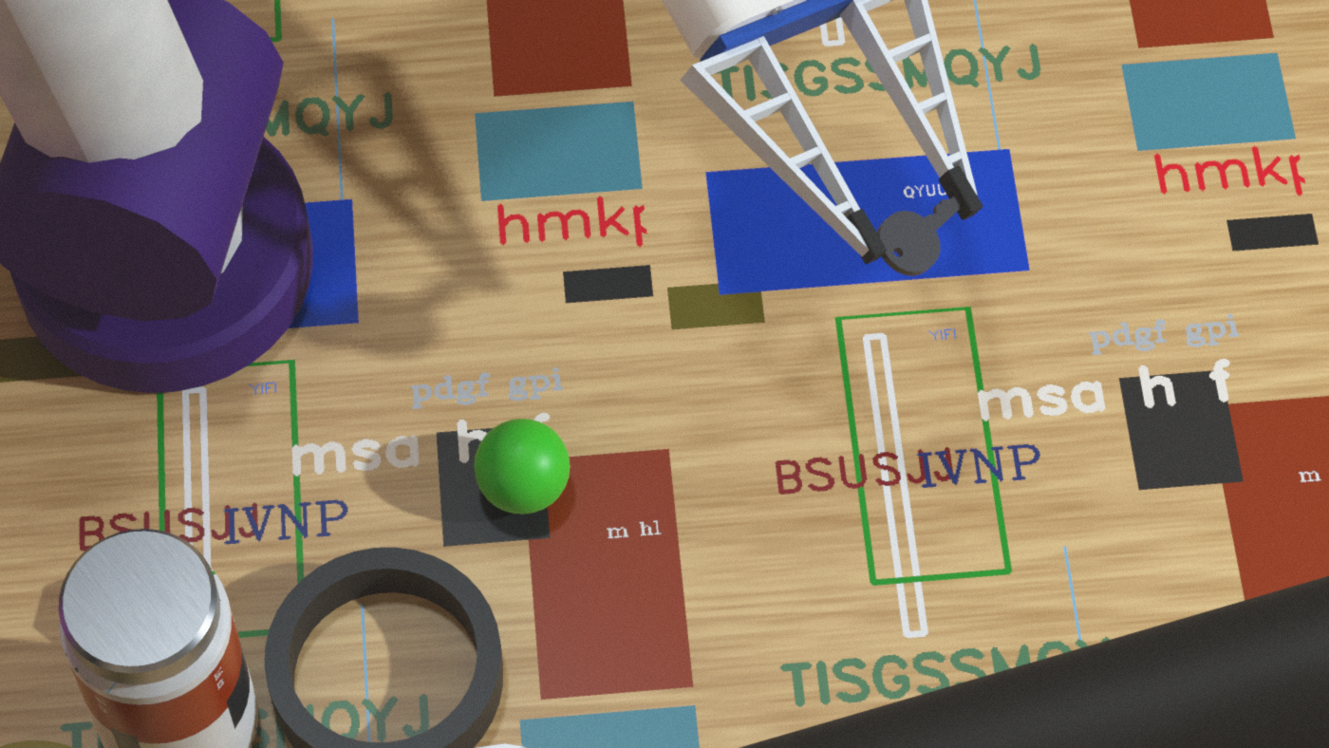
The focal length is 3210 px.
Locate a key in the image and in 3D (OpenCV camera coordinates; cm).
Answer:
(914,237), at (9.7, -5.3, 124.8)

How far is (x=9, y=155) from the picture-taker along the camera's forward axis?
1.285m

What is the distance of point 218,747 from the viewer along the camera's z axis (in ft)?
4.129

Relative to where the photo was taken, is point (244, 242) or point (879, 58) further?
point (244, 242)

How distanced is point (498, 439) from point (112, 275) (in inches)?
6.73

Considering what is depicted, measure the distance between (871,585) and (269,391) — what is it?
0.271m

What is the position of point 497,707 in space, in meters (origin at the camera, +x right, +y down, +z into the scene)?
(-0.068, 0.136, 1.306)

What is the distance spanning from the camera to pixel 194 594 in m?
1.191

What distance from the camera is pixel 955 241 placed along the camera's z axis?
1.410 metres

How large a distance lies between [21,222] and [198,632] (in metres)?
0.202

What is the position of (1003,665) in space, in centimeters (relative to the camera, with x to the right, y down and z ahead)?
(13.9, 12.0, 131.5)

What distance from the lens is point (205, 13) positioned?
1.299 m

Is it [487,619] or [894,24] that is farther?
[894,24]

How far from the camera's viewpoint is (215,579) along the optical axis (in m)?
1.198

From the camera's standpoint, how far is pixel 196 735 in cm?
123.6

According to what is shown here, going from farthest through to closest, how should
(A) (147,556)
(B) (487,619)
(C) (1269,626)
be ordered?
(B) (487,619) > (A) (147,556) > (C) (1269,626)

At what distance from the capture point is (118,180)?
1.256 metres

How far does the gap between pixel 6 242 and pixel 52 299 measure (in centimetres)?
6.2
